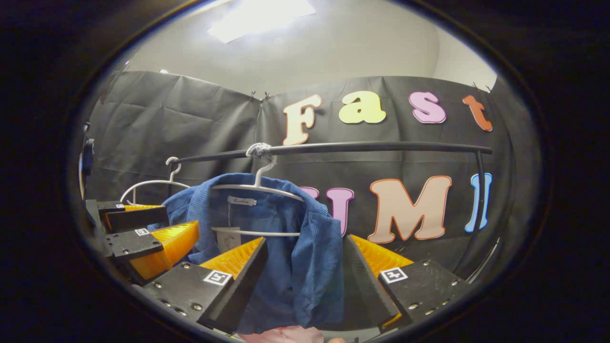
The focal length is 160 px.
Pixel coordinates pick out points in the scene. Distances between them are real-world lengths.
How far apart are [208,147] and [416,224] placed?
3.489ft

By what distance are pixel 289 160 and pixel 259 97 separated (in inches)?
32.63

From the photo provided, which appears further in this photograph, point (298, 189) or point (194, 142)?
point (194, 142)

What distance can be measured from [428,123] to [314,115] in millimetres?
627

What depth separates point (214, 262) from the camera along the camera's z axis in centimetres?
7.5

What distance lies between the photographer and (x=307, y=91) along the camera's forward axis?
2.932 feet

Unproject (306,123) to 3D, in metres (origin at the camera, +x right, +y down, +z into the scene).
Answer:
(0.003, -0.337, 0.811)

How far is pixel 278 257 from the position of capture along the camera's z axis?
0.852 ft

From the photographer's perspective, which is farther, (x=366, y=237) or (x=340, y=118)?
(x=340, y=118)

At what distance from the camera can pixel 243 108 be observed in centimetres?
92.4

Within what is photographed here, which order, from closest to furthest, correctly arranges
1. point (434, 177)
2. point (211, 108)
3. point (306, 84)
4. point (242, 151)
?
point (242, 151) < point (434, 177) < point (211, 108) < point (306, 84)

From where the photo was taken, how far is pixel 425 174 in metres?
0.471

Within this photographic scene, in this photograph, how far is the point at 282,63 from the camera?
95.0 cm

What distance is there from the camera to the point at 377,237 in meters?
0.515

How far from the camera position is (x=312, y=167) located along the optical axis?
2.348 ft

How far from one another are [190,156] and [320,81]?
99.2 cm

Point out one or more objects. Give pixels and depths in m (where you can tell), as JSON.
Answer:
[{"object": "black rail", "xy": [362, 146], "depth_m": 0.233}, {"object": "white hanger", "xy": [259, 188]}, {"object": "blue shirt", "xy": [267, 248]}]

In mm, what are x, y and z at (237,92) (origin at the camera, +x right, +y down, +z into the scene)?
(-523, -710, 893)
